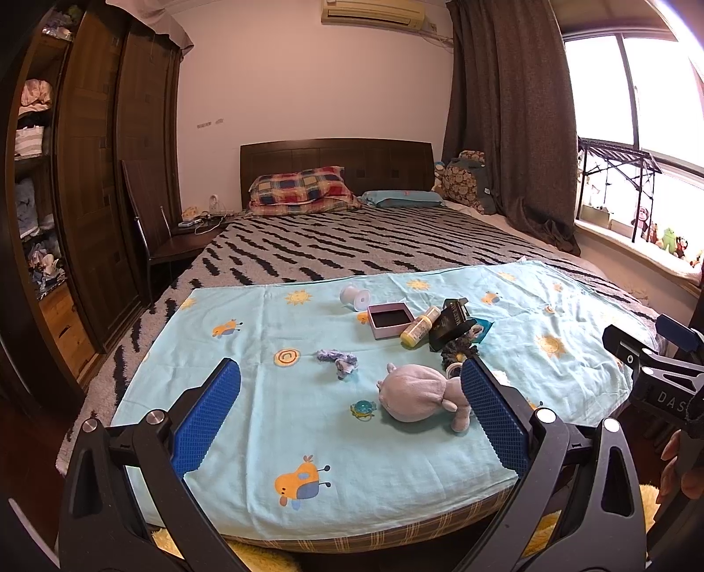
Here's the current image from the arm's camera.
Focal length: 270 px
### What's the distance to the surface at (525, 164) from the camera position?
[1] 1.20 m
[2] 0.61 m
1

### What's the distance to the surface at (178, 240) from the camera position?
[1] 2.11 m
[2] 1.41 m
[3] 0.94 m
2

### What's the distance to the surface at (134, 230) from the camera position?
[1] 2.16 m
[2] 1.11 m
2

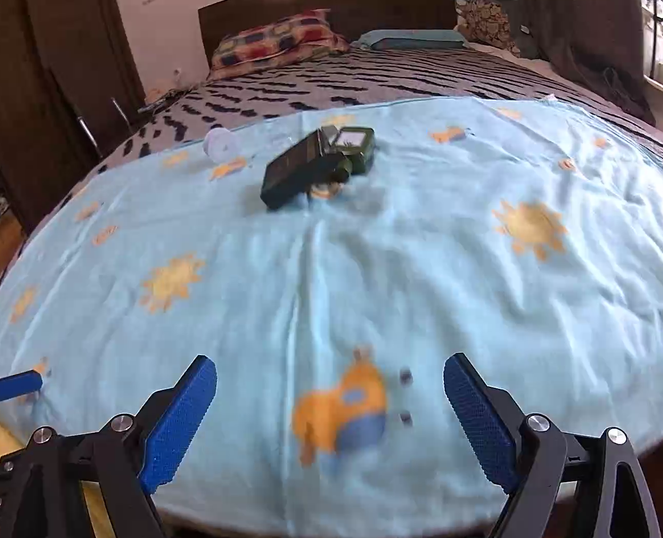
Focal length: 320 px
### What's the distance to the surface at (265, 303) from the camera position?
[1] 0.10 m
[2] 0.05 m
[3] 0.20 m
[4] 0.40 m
3

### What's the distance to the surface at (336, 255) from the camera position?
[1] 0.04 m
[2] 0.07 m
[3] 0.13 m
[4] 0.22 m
4

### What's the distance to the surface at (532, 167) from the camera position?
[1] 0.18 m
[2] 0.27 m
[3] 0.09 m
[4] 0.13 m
2

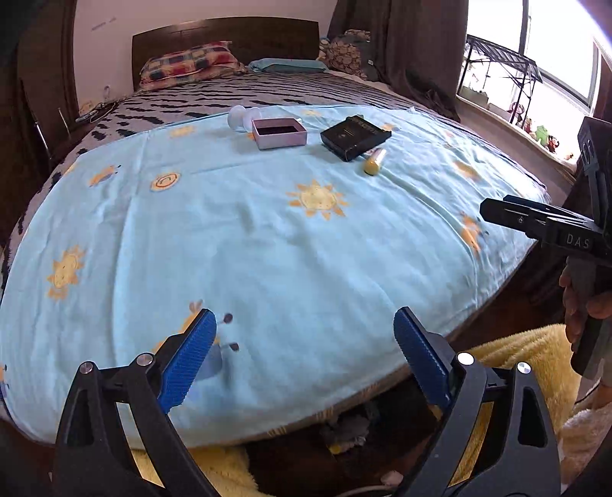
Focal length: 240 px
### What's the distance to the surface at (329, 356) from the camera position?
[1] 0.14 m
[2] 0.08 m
1

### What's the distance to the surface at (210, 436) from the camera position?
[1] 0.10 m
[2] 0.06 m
1

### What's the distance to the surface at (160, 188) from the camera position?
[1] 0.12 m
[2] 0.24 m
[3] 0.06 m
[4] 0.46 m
2

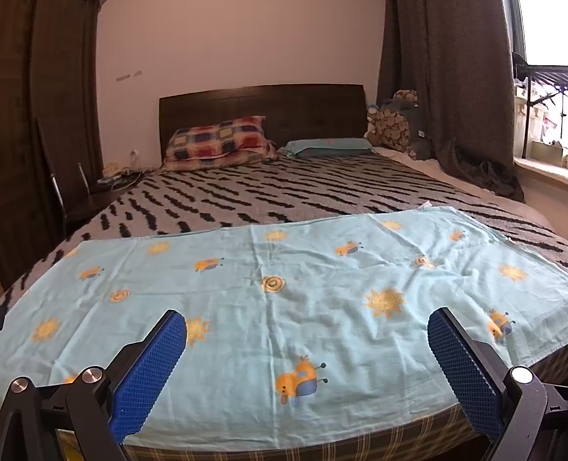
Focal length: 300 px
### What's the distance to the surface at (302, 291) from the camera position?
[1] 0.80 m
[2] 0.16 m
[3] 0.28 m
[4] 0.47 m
4

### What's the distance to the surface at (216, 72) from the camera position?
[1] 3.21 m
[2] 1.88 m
2

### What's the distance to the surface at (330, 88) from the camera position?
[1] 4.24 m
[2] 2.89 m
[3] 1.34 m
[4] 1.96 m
4

